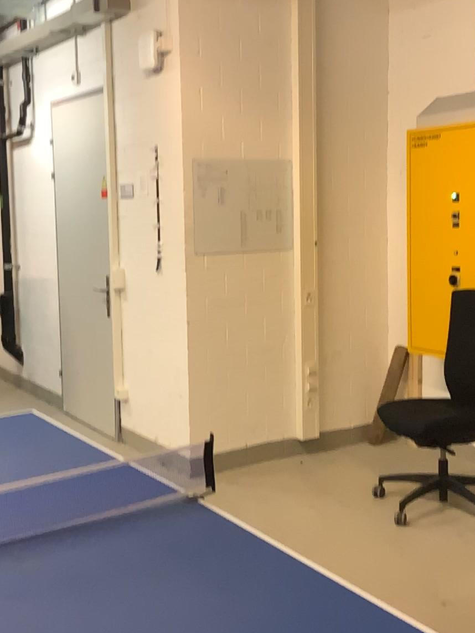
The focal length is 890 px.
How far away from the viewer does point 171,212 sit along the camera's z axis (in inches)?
194

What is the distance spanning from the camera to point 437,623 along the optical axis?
3.32m

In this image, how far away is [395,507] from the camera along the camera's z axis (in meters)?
4.57

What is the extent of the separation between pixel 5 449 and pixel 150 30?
2733 mm

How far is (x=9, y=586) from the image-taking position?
6.40 ft

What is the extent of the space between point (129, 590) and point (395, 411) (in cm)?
266

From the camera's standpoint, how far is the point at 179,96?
484cm

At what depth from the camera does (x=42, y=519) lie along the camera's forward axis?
7.20 feet

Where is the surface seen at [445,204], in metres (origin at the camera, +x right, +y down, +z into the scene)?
(1.12, -0.61, 4.72)

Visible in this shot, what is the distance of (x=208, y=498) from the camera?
479 centimetres

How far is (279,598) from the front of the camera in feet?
6.07

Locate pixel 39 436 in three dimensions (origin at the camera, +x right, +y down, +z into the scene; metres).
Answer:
(-0.71, 0.43, 3.23)

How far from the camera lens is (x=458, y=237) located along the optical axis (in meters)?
4.70

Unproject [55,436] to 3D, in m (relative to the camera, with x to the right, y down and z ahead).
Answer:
(-0.65, 0.43, 3.21)
